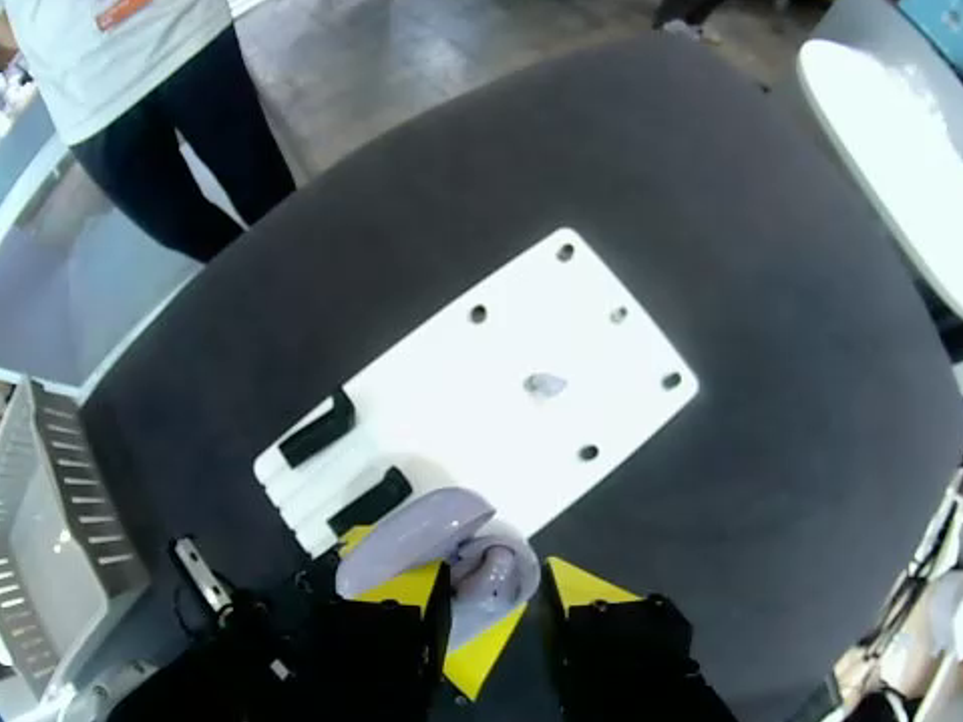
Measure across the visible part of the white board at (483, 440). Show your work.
Physical size ≈ 15.8 cm
Edges: (407, 337), (546, 524)
Size in pixels = √((546 - 407)² + (524 - 337)²) = 233 px
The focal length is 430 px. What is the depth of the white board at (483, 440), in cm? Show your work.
Distance = focal length × physical size / size in pixels = 430 × 15.8 / 233 = 29.2 cm
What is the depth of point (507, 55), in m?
1.158
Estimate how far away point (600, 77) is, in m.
0.333
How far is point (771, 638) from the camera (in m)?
0.272
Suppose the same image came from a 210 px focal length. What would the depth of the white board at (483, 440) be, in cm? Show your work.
Distance = focal length × physical size / size in pixels = 210 × 15.8 / 233 = 14.2 cm
